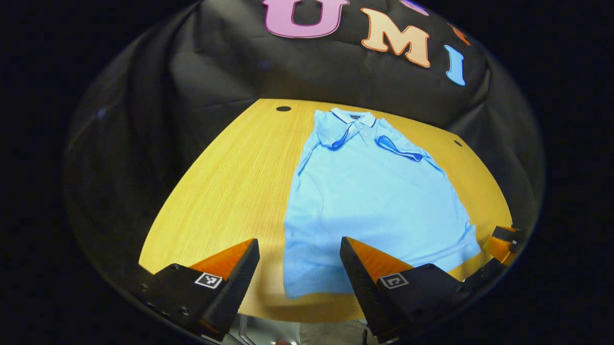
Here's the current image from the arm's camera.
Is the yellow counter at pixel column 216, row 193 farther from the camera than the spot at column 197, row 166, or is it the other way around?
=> the spot at column 197, row 166
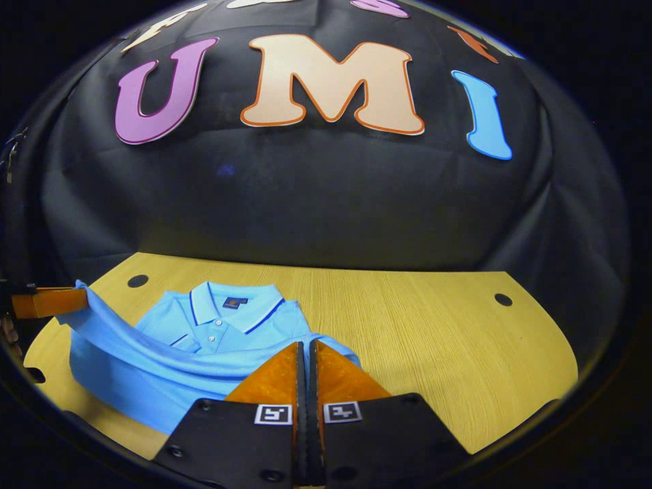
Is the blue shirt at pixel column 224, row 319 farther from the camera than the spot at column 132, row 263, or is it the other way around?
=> the spot at column 132, row 263
